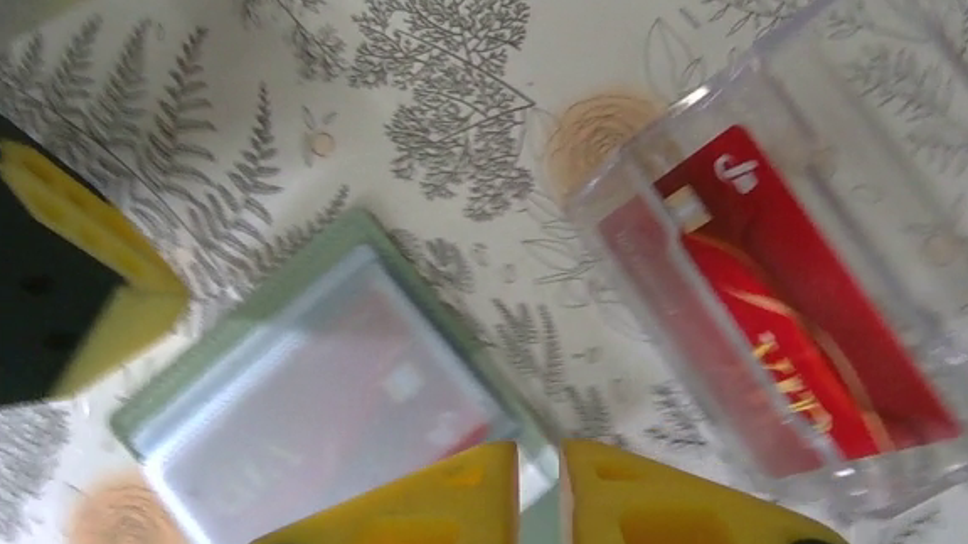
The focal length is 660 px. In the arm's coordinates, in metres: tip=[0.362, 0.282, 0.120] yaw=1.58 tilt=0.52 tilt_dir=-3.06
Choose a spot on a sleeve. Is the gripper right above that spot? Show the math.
Sleeve: pixel (334, 391)
Spot straight below the gripper: (551, 367)
Error right in the image ≈ -0.063 m
Error up in the image ≈ -0.004 m
Image right, in the arm's axes = (cos(yaw), sin(yaw)) = (cos(1.58), sin(1.58)) = (-0.009, 1.000)
Image up, in the arm's axes = (-sin(yaw), cos(yaw)) = (-1.000, -0.009)
Move = error right × image right + error up × image up = -0.063 × (-0.009, 1.000) + (-0.004) × (-1.000, -0.009) = (0.005, -0.063) m
Goal = tip + move = (0.362, 0.282) + (0.005, -0.063) = (0.367, 0.219) m
Distance to move = √(0.005² + (-0.063)²) = 0.063 m
Lined up (within 0.02 m)? 0.063 ≥ 0.02, so no
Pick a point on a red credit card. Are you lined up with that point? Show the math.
Red credit card: pixel (780, 309)
Spot straight below the gripper: (551, 367)
Error right in the image ≈ 0.057 m
Error up in the image ≈ 0.018 m
Image right, in the arm's axes = (cos(yaw), sin(yaw)) = (cos(1.58), sin(1.58)) = (-0.009, 1.000)
Image up, in the arm's axes = (-sin(yaw), cos(yaw)) = (-1.000, -0.009)
Move = error right × image right + error up × image up = 0.057 × (-0.009, 1.000) + 0.018 × (-1.000, -0.009) = (-0.019, 0.057) m
Goal = tip + move = (0.362, 0.282) + (-0.019, 0.057) = (0.343, 0.339) m
Distance to move = √((-0.019)² + 0.057²) = 0.060 m
Lined up (within 0.02 m)? 0.060 ≥ 0.02, so no
